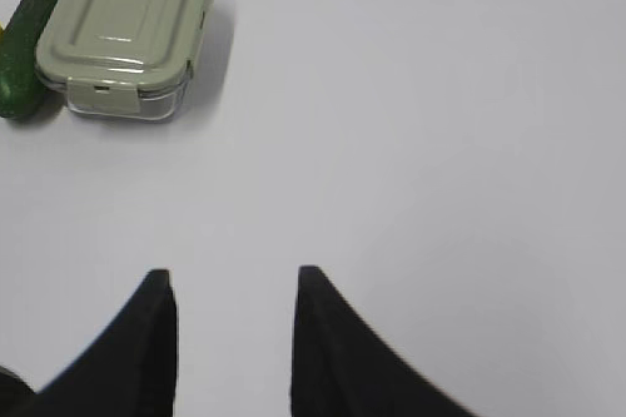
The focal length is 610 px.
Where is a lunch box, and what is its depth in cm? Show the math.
Pixel: (118, 46)
Edges: (53, 13), (200, 49)
Size in pixels = √((200 − 53)² + (49 − 13)²) = 151 px
True size ≈ 10.7 cm
Distance = focal length × true size ÷ size in pixels = 610 × 10.7 ÷ 151 = 43.2 cm
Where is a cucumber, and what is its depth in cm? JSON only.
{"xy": [15, 92], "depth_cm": 41.7}
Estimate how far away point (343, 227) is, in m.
0.383
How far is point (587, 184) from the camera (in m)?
0.394
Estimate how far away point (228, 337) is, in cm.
34.5
